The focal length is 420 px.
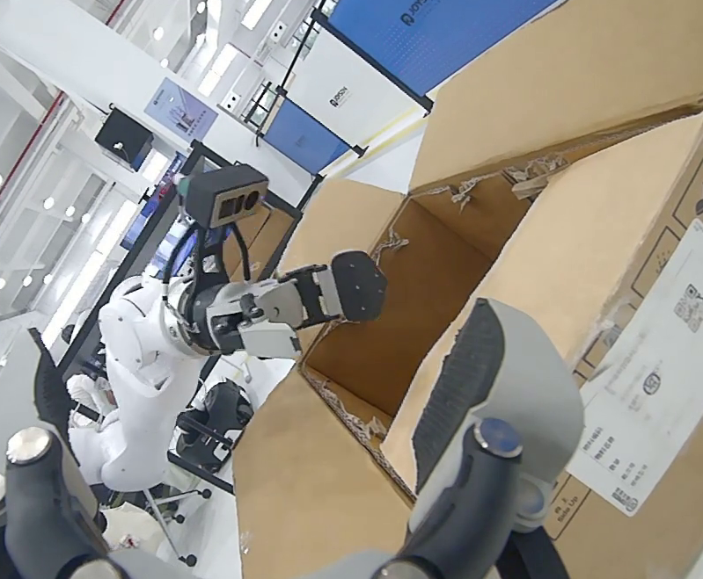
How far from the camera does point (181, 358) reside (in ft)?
1.253

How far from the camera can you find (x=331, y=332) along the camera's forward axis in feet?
1.584

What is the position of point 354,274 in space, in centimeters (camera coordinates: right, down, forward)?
(0.2, -0.7, 34.8)

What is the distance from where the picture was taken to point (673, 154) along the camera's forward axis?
21.2 centimetres

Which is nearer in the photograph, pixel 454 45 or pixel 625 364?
pixel 625 364

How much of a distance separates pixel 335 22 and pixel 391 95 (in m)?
0.740

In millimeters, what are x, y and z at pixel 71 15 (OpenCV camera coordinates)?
(-2569, -2553, 3520)

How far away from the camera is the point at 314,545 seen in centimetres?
24.4

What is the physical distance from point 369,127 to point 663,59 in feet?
13.437

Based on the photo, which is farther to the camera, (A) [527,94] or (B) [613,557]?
(A) [527,94]

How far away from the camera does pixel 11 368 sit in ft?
0.280

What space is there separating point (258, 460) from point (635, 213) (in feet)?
1.071

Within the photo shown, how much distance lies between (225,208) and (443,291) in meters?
0.294

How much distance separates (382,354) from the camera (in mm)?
506

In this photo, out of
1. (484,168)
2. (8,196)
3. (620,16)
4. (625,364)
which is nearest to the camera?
(625,364)

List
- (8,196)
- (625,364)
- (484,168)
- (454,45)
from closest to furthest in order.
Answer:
(625,364)
(484,168)
(454,45)
(8,196)

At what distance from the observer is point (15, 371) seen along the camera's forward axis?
85 millimetres

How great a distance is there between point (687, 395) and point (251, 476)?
303 millimetres

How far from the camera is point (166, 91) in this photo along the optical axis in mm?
3796

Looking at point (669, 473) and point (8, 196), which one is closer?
point (669, 473)

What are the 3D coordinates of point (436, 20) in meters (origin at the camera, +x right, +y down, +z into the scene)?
(0.520, -1.590, 2.627)

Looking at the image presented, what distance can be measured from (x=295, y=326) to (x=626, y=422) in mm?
220

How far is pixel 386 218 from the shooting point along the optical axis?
50.1cm
